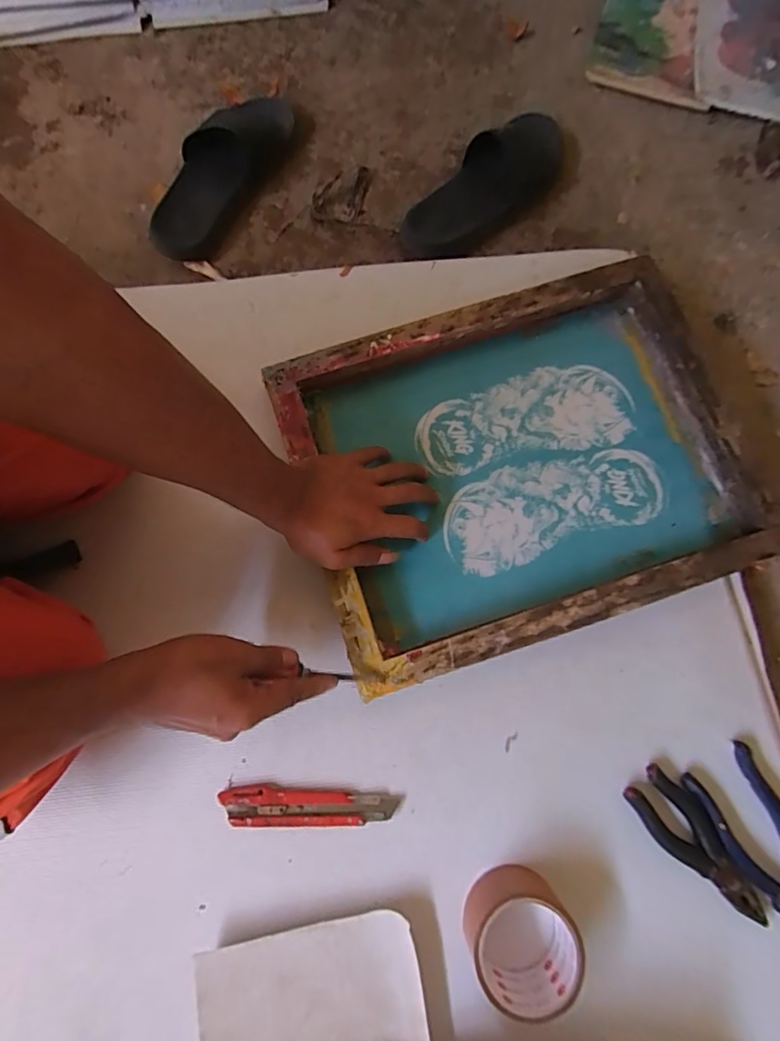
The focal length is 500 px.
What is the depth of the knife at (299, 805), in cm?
46.2
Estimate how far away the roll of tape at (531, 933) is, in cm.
41.7
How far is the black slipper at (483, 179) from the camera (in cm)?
68.1
